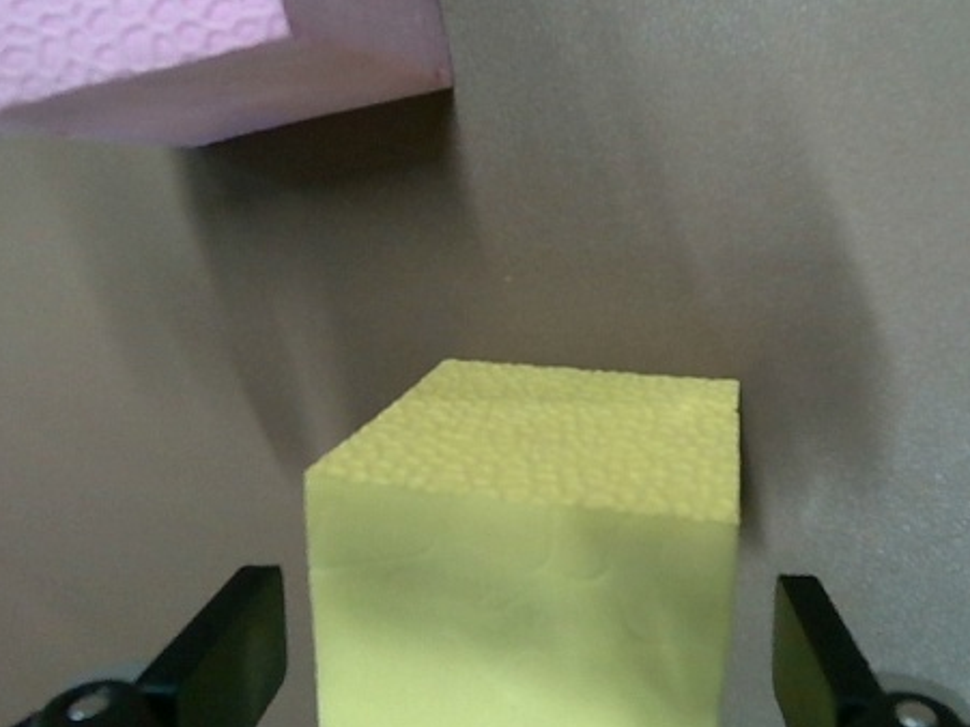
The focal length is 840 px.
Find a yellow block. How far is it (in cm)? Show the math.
Location: (521, 534)
Edges: (310, 585), (732, 585)
Apparent size = 732 − 310 = 422 px
True size ≈ 5.9 cm
Distance from the camera = focal length × true size ÷ apparent size = 840 × 5.9 ÷ 422 = 11.7 cm
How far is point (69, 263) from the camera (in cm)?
18.5
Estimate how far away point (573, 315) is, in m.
0.17
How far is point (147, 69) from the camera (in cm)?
10.4
